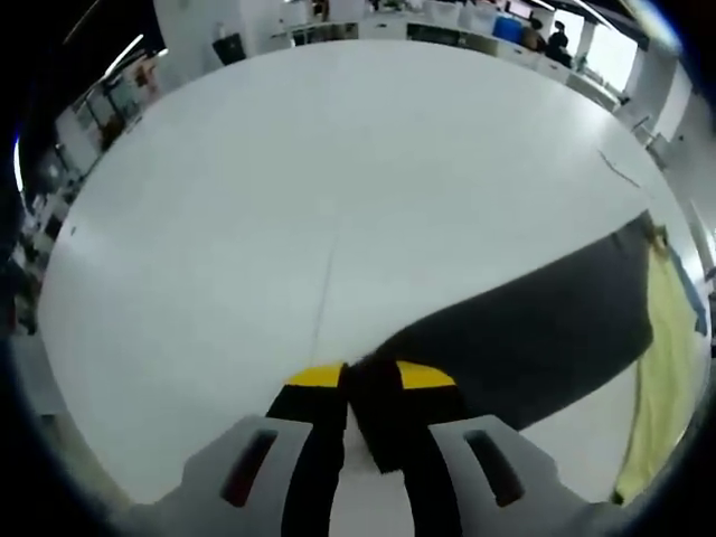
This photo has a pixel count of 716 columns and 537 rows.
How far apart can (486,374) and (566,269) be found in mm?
114

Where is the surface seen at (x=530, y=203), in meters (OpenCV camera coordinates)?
(0.152, -0.055, 0.178)

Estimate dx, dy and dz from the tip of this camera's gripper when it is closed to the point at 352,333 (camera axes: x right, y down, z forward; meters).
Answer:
(-0.006, -0.008, 0.011)

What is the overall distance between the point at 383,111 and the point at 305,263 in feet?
0.710

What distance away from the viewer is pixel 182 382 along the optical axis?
0.117 m

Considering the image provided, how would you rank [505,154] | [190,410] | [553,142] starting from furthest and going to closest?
[553,142] > [505,154] > [190,410]

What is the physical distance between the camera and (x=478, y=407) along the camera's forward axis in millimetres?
106

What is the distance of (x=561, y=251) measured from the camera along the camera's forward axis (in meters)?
0.155

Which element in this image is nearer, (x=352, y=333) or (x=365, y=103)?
(x=352, y=333)

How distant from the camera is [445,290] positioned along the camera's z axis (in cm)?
14.5

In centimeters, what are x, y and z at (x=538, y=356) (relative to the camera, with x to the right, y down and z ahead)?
(11.1, 6.1, 11.6)

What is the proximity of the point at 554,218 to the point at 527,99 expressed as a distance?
35.2 centimetres

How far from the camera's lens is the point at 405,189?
7.28 inches

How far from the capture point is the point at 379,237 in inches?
6.49

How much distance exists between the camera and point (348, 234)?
167 mm

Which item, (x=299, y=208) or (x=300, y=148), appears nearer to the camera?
(x=299, y=208)

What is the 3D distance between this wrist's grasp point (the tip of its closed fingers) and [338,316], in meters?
0.028

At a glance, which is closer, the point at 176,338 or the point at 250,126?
the point at 176,338

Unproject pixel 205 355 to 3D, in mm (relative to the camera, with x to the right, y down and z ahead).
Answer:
(-113, 65, 128)

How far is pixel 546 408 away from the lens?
3.84 inches

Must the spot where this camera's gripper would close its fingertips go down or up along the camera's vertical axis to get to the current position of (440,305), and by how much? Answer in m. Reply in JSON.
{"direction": "up", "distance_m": 0.023}

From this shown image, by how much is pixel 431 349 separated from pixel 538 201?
17.7 centimetres

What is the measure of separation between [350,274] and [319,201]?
2.71 inches

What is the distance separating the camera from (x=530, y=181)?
0.191 m

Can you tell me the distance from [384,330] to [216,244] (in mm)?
150

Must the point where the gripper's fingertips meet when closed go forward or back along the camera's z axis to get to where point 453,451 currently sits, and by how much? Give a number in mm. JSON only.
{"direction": "back", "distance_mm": 79}

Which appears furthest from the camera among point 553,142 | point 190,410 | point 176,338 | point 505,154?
point 553,142
